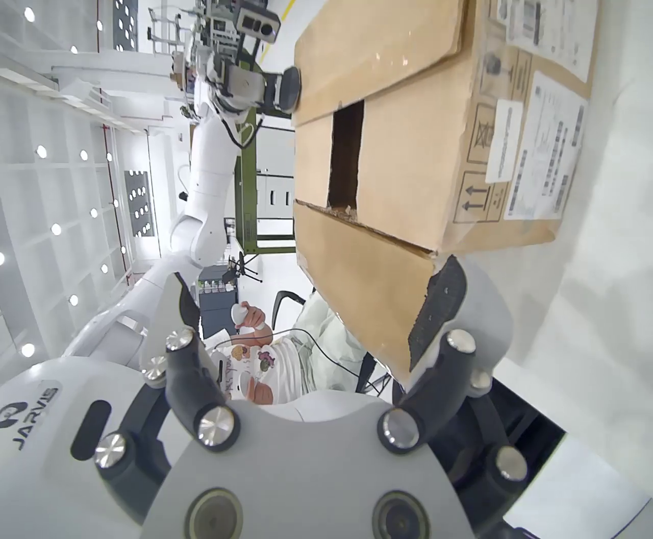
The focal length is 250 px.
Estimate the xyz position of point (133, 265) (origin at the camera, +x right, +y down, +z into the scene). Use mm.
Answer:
(-5321, 104, 6658)

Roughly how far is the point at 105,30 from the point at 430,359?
8.094 m

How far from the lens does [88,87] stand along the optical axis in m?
4.446

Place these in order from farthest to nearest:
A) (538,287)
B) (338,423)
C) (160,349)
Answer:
(538,287) → (160,349) → (338,423)

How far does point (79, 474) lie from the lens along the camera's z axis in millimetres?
197

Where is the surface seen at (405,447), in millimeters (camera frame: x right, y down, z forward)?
(19, 42, 53)

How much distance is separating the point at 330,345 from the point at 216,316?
586.5cm

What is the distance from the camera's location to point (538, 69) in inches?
5.74

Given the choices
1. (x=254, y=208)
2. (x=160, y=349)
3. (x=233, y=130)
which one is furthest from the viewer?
(x=254, y=208)

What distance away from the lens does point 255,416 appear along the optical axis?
60mm

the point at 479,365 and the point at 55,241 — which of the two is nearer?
the point at 479,365

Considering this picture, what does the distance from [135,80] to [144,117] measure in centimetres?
117.8

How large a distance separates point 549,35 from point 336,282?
27.8cm

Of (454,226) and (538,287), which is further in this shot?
(538,287)

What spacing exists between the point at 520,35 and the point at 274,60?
3774 mm

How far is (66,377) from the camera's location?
0.260 metres

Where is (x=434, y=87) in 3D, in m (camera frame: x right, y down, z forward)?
(0.071, -0.110, 0.146)

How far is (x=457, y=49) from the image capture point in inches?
4.98

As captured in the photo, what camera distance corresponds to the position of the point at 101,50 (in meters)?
4.326

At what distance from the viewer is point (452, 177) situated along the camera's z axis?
0.151 meters

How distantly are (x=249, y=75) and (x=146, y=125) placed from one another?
25.535 ft

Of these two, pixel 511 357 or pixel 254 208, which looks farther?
pixel 254 208

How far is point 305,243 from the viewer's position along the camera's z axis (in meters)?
0.392
